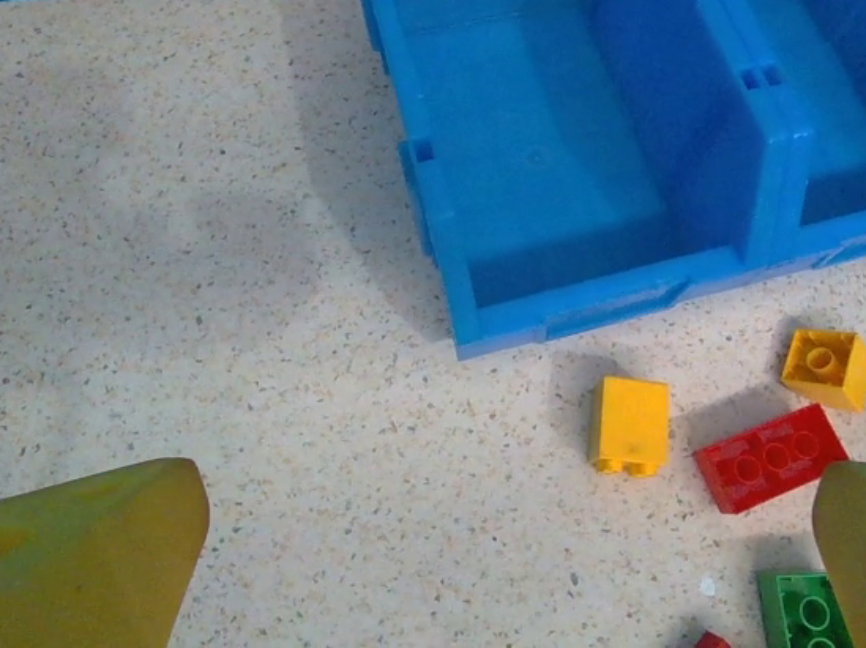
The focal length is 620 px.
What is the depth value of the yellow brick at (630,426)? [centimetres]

28.5 centimetres.

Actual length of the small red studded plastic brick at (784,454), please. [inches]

2.6 inches.

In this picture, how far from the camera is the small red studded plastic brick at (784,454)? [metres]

0.290 metres.

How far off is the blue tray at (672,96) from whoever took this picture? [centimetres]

31.0 centimetres.

